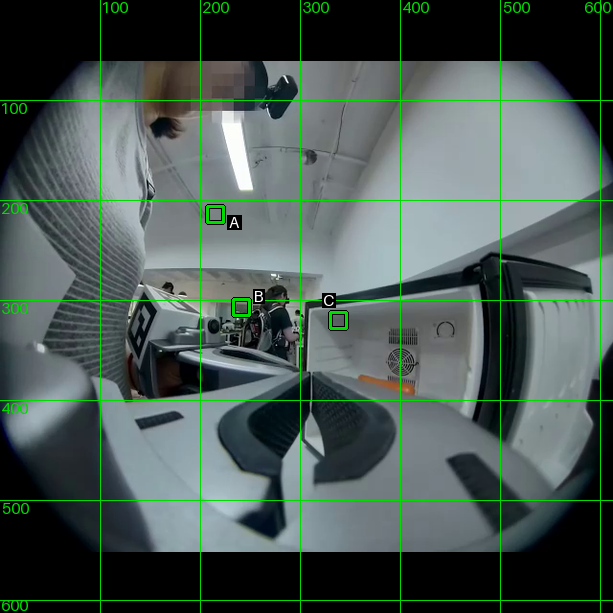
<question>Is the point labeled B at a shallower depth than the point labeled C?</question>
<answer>No</answer>
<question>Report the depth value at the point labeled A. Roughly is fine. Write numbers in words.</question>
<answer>Two hundred forty centimetres</answer>
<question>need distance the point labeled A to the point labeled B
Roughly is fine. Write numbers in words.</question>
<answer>Two hundred thirty-seven centimetres</answer>
